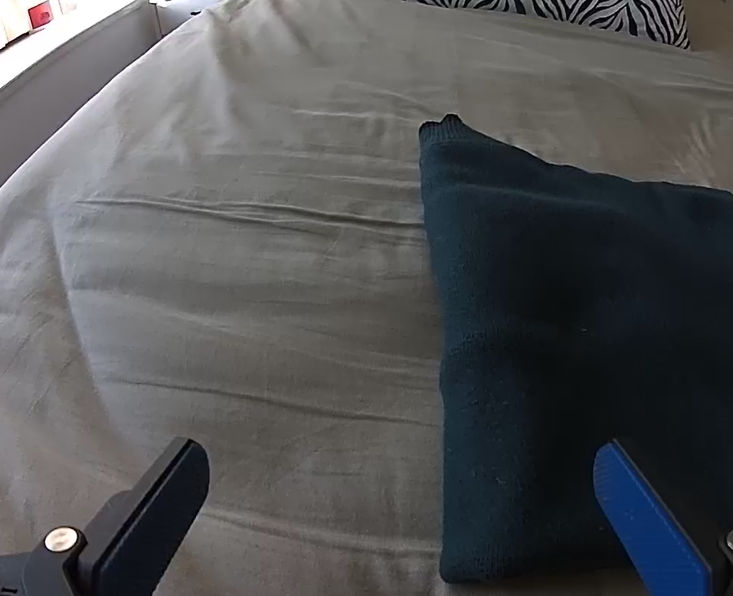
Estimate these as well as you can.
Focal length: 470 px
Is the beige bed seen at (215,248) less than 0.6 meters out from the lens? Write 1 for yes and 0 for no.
1
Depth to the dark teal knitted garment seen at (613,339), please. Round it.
It's 21 centimeters away.
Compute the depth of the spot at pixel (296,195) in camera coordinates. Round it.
The spot at pixel (296,195) sits about 34 centimeters away.
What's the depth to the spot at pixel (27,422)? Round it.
It's 21 centimeters away.
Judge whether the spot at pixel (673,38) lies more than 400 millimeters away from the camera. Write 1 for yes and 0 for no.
1
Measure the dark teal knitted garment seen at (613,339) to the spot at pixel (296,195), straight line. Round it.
About 24 centimeters, straight-line.
